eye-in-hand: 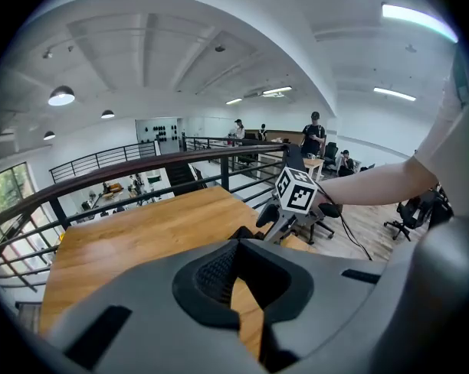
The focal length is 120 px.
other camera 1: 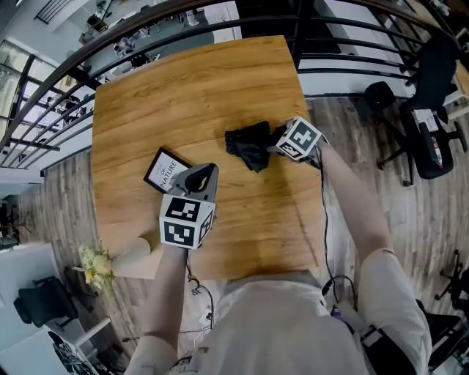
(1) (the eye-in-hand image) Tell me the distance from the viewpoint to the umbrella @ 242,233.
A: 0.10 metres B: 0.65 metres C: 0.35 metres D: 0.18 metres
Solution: C: 0.35 metres
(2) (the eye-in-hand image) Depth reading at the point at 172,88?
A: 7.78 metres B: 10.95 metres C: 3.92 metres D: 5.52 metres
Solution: C: 3.92 metres
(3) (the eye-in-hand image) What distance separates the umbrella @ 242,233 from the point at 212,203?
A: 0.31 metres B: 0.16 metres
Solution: A: 0.31 metres
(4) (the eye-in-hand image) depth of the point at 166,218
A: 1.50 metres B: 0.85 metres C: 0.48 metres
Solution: C: 0.48 metres
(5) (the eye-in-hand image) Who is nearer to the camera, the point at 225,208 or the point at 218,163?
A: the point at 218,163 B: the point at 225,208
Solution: B: the point at 225,208
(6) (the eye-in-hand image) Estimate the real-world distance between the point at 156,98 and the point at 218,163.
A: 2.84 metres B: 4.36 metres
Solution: B: 4.36 metres
